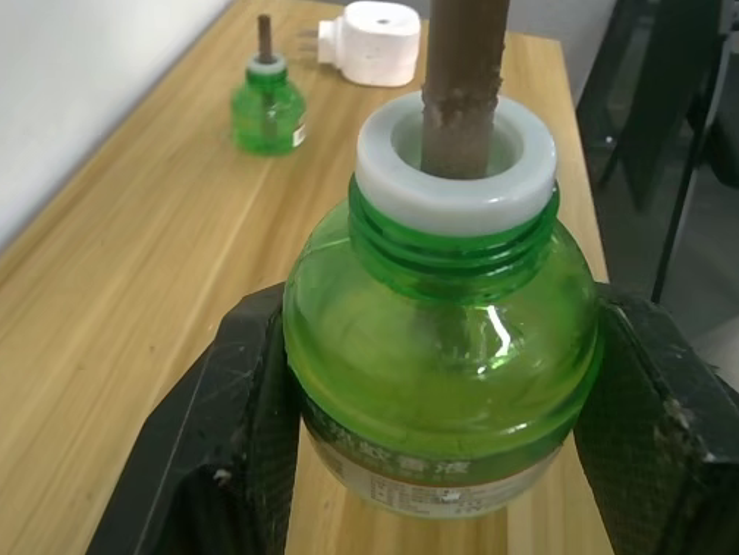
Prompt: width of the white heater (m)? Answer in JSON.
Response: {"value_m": 0.073}

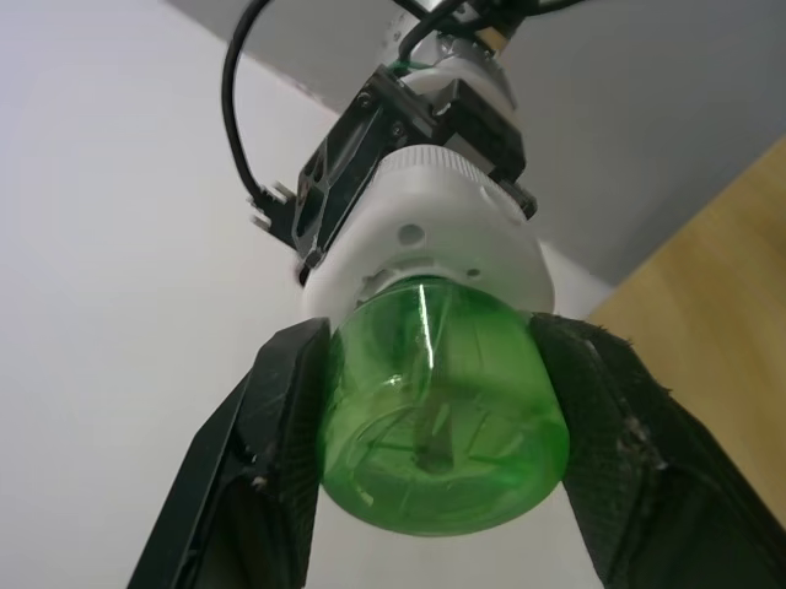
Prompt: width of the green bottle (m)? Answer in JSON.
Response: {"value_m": 0.038}

